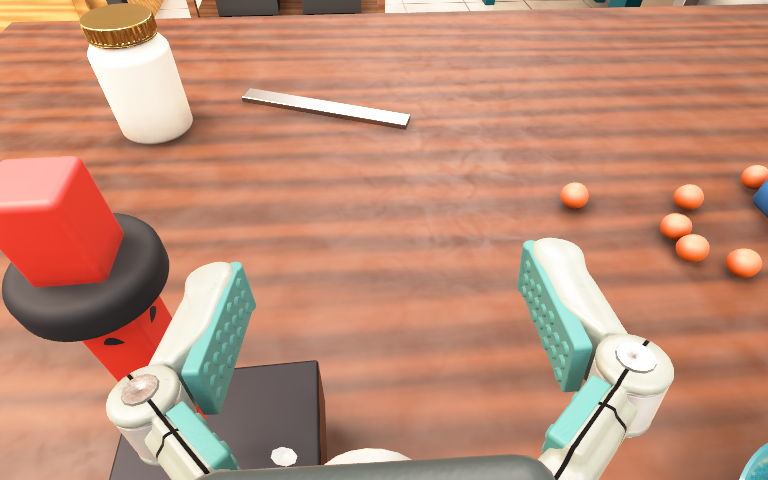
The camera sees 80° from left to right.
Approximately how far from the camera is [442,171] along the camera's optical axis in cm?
51.0

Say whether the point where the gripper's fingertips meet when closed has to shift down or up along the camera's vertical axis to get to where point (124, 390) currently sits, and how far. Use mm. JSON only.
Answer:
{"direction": "down", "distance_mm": 20}

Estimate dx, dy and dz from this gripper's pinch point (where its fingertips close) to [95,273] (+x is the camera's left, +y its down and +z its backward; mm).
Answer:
(70, 0, 9)

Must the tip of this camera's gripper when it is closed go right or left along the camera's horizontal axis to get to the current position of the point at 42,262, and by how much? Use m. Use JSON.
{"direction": "left", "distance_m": 0.079}

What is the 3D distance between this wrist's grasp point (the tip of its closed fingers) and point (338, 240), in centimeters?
31.9

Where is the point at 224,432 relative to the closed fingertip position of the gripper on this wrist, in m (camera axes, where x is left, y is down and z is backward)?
(0.081, 0.089, -0.112)

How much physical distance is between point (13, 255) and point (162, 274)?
0.032 m

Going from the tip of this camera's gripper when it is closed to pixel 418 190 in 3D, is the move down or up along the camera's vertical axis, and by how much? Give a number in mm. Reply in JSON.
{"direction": "up", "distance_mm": 61}

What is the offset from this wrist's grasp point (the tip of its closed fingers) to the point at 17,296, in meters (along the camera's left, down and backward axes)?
(0.088, 0.005, 0.010)

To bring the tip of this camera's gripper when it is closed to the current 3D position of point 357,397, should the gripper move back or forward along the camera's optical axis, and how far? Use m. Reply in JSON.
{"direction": "forward", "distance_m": 0.211}

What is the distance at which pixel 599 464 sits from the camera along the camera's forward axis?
0.073 meters

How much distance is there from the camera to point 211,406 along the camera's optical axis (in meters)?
0.096

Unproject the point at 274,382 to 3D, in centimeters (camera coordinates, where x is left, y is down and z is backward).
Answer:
(6.0, 7.8, -25.1)

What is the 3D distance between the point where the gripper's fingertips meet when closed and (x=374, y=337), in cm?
25.5

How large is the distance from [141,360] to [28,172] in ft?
0.216

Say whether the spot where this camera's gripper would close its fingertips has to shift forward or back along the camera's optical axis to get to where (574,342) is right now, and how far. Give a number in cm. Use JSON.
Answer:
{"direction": "back", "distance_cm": 3.2}

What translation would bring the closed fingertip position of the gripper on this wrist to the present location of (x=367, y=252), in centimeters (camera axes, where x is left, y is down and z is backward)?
(1.5, 0.3, -30.6)

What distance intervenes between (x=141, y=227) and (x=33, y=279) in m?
0.027

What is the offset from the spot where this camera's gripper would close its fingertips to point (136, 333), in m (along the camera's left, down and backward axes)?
(0.070, 0.018, -0.011)

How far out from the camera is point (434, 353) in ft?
1.170
